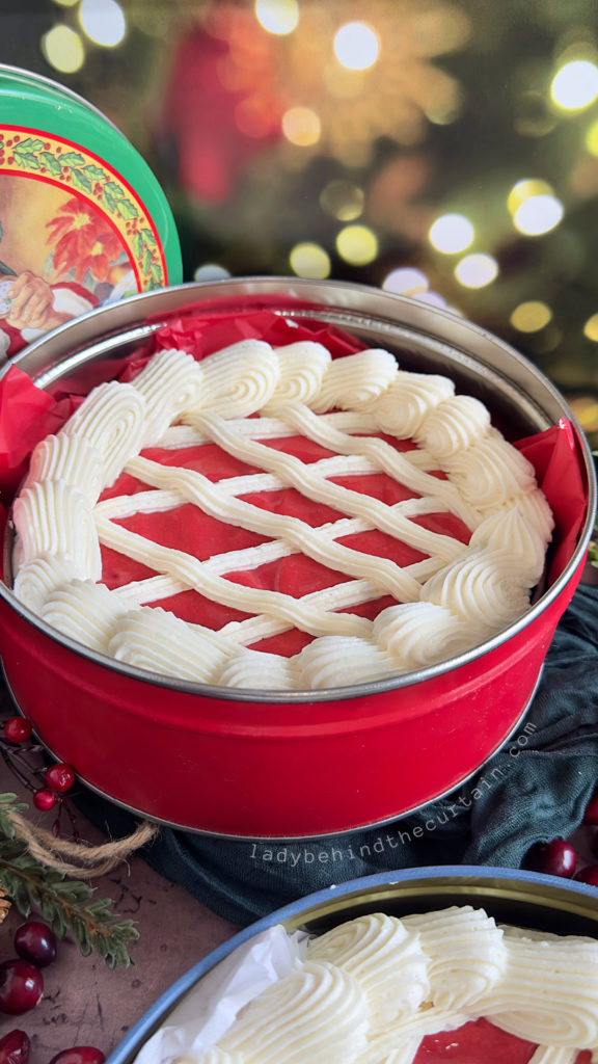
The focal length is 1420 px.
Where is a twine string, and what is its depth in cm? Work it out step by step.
Location: (79, 851)
Endpoints: (17, 838), (155, 838)
Size in the image = 155 - 17 = 138 px
Real size ≈ 4.5 cm
Depth = focal length × real size / size in the image = 1420 × 4.5 / 138 = 46.3 cm
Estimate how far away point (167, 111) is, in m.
0.553
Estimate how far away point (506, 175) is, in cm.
55.5
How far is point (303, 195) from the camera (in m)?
0.576
